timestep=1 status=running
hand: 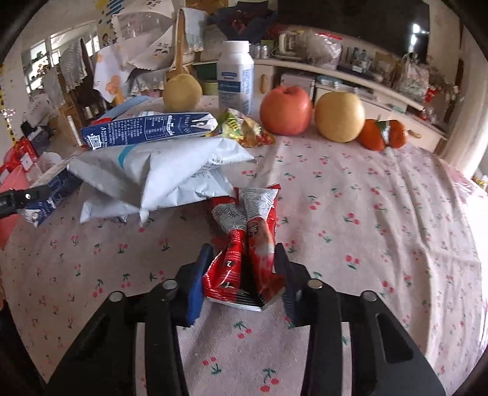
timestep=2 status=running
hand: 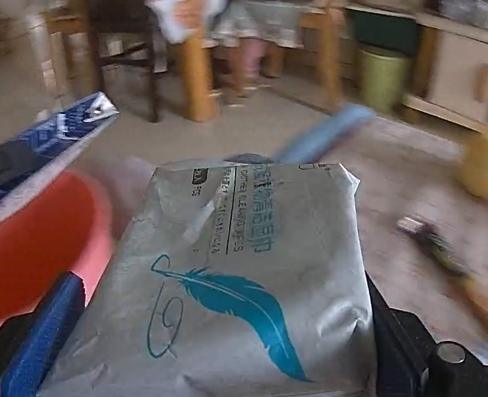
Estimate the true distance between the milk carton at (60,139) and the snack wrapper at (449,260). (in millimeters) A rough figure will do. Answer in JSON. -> {"estimate_mm": 333}
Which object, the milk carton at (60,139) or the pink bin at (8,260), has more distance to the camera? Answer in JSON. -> {"estimate": "pink bin"}
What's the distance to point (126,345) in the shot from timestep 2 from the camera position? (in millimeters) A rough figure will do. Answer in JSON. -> {"estimate_mm": 83}
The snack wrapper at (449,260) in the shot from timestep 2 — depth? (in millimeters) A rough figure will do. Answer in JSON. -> {"estimate_mm": 324}
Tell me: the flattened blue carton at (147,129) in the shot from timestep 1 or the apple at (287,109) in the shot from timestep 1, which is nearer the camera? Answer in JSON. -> {"estimate": "flattened blue carton"}
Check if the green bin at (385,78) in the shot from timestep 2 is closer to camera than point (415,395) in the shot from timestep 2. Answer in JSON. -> {"estimate": false}
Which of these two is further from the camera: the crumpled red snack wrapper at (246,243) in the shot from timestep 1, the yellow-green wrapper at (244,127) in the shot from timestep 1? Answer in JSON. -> {"estimate": "yellow-green wrapper"}
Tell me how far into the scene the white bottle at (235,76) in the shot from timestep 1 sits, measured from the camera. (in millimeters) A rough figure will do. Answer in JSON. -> {"estimate_mm": 234}
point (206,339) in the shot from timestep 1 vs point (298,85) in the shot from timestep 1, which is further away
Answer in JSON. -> {"estimate": "point (298,85) in the shot from timestep 1"}
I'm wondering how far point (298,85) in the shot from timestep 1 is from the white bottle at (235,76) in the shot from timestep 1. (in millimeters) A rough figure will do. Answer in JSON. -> {"estimate_mm": 1021}
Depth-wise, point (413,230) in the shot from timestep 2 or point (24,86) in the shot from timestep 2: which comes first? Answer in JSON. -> {"estimate": "point (413,230) in the shot from timestep 2"}
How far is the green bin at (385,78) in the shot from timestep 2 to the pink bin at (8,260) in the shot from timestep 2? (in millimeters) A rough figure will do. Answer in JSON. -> {"estimate_mm": 1489}
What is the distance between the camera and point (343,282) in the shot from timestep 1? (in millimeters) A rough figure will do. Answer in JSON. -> {"estimate_mm": 121}
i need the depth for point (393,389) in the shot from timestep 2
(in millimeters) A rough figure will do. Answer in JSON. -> {"estimate_mm": 75}
